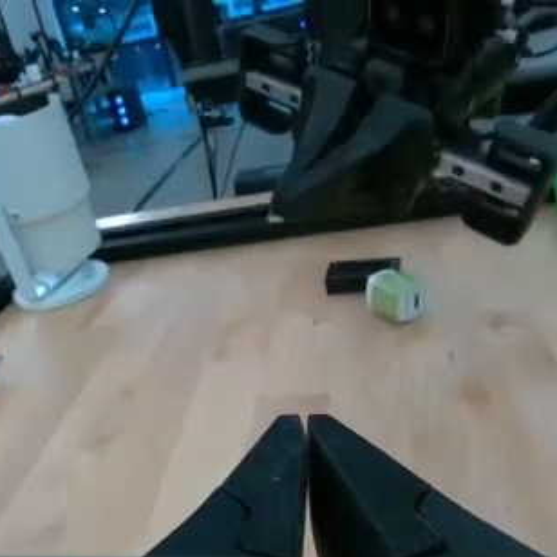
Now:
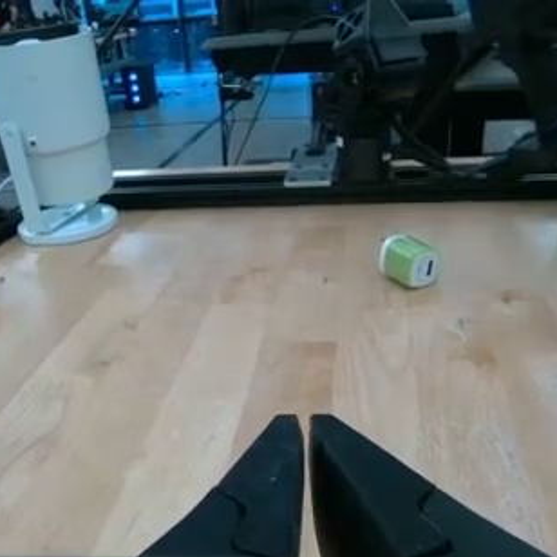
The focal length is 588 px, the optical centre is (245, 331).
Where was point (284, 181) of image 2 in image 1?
[267, 216]
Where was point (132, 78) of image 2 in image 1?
[119, 102]
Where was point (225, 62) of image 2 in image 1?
[201, 91]
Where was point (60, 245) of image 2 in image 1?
[56, 308]
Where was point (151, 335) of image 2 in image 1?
[148, 402]
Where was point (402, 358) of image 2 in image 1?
[395, 405]
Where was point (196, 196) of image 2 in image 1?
[183, 240]
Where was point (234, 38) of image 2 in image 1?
[205, 69]
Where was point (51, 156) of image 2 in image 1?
[36, 224]
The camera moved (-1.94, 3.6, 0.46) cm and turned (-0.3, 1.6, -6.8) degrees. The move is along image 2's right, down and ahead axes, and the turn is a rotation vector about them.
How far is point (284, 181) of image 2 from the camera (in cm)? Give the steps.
Match in image 1: (267, 216)
Lens distortion: small
Corrected for the turn = (267, 216) rotated by (0.3, -1.6, 6.8) degrees = (264, 215)
Parallax in y = 215 - 181 = 34 px
Pixels from centre = 215 - 331 = -116 px
Depth = (focal length · move down - pixels from centre · move ahead) / parallax = (588 · 3.6 - (-116) · 0.46) / 34 = (2116.8 - (-53.36)) / 34 = 2170.16 / 34 = 63.8 cm
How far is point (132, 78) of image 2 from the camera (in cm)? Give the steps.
Match in image 1: (119, 102)
Lens distortion: small
Corrected for the turn = (119, 102) rotated by (0.3, -1.6, 6.8) degrees = (130, 83)
Parallax in y = 83 - 78 = 5 px, too small to triangulate
Estimated depth ≈ 479.6 cm
